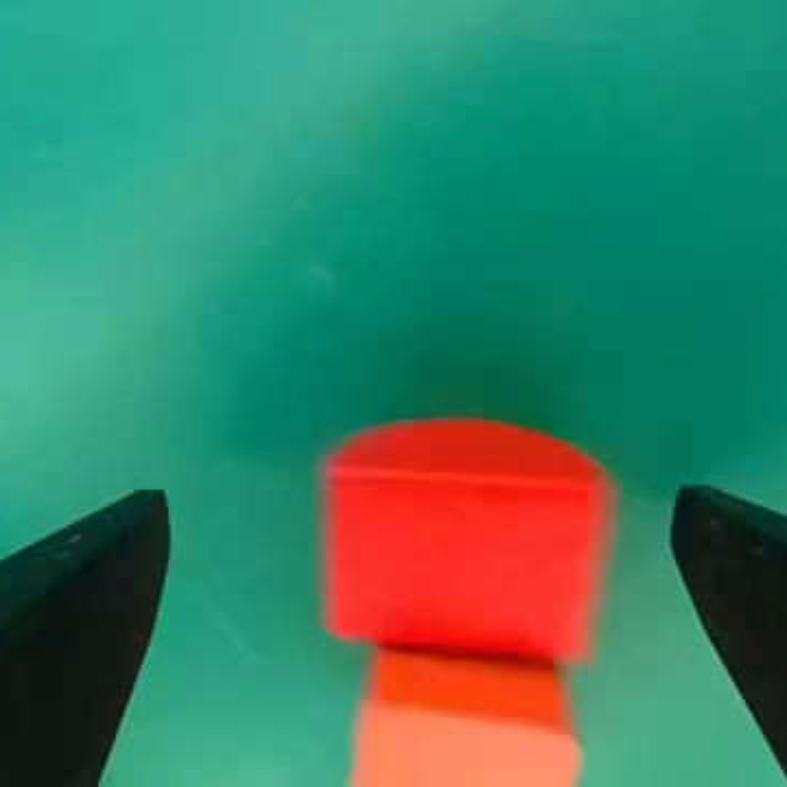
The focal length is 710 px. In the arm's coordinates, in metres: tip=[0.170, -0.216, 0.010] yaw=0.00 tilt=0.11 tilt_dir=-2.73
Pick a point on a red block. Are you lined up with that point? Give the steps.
Red block: pixel (466, 501)
Going straight down, the gripper lands at: (414, 523)
Gap right in the picture ≈ 0.007 m
Gap up in the picture ≈ 0.012 m
Picture right, in the arm's axes = (cos(yaw), sin(yaw)) = (cos(0.00), sin(0.00)) = (1.000, 0.000)
Picture up, in the arm's axes = (-sin(yaw), cos(yaw)) = (0.000, 1.000)
Move = gap right × picture right + gap up × picture up = 0.007 × (1.000, 0.000) + 0.012 × (0.000, 1.000) = (0.007, 0.012) m
Target = tip + move = (0.170, -0.216) + (0.007, 0.012) = (0.177, -0.204) m
Distance to move = √(0.007² + 0.012²) = 0.014 m
Lined up (within 0.02 m)? 0.014 < 0.02, so yes
